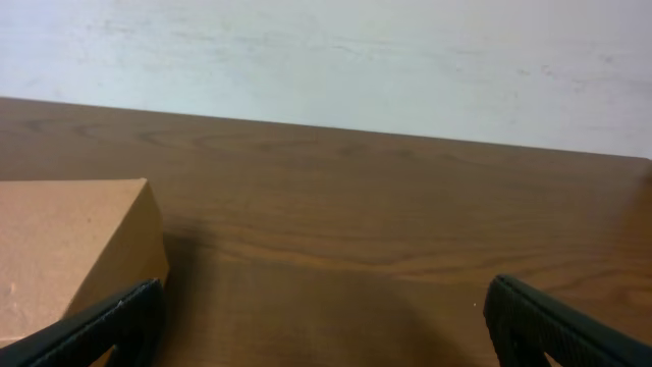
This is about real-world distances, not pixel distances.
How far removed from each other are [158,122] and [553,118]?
27.18 inches

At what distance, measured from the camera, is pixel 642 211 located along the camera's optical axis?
444 mm

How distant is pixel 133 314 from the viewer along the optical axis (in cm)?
8.1

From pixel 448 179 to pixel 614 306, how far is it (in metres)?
0.23

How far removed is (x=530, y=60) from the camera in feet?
1.71

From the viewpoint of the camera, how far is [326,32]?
1.722ft

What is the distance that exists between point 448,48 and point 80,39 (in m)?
0.62

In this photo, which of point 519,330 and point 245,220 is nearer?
point 519,330

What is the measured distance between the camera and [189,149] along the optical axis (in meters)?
0.50

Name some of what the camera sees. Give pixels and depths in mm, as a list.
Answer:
- white wall (336,56): 543 mm
- container (69,237): 194 mm

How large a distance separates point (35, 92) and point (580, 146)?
1.02 m

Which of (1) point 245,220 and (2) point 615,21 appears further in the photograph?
(2) point 615,21

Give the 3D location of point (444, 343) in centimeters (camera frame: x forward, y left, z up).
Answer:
(26.1, -9.7, -12.8)

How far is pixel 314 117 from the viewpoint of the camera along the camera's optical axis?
603 mm

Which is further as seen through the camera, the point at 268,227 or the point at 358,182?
the point at 358,182

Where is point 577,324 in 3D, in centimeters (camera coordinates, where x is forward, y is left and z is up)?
(6.4, -5.0, -2.8)

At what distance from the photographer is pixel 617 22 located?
48.6 cm

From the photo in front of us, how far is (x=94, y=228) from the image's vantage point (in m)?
0.20
